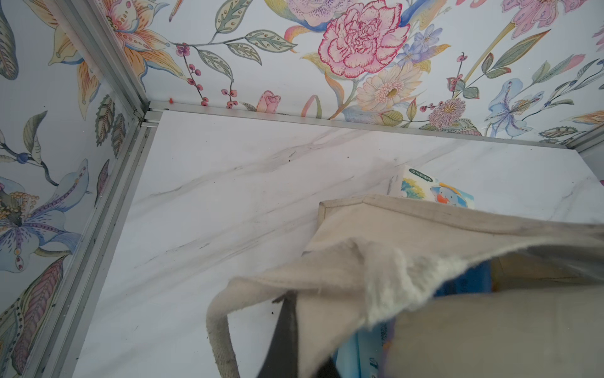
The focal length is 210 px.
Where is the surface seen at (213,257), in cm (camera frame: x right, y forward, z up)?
(-13.2, 32.7, -10.6)

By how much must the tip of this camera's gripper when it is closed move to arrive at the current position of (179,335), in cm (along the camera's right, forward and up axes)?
(-15.8, 18.3, -13.5)

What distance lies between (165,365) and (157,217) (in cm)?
18.9

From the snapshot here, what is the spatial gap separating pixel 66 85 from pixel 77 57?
0.05 m

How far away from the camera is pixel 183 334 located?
0.28 metres

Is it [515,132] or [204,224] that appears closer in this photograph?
[204,224]

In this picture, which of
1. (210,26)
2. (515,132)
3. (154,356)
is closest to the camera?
(154,356)

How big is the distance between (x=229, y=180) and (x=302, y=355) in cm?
35.6

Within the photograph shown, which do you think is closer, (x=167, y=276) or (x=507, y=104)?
(x=167, y=276)

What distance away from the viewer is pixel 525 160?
0.55 metres

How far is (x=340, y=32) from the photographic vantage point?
374 mm

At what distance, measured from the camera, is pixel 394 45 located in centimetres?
39.7

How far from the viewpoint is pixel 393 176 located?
1.497 ft

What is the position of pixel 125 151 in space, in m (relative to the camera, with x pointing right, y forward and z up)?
(-0.347, 0.423, 0.062)

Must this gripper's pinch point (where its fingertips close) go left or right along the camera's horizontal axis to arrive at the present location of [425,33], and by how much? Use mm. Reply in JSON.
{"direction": "right", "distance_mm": 230}

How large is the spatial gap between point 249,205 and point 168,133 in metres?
0.21

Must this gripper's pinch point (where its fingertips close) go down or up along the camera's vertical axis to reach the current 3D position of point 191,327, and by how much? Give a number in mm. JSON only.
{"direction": "down", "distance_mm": 130}

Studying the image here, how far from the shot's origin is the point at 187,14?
337mm

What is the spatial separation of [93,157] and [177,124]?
14.6 centimetres

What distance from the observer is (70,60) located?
1.037ft

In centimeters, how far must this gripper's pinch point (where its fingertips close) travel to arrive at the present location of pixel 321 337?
2.8

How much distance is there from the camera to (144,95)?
45.0 cm

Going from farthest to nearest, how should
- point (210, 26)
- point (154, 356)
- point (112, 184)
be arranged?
point (112, 184)
point (210, 26)
point (154, 356)

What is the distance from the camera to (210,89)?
17.74 inches

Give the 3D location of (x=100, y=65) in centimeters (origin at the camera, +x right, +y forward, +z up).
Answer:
(-34.1, 36.3, 19.1)

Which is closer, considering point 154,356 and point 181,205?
point 154,356

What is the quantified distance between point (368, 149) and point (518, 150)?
0.45m
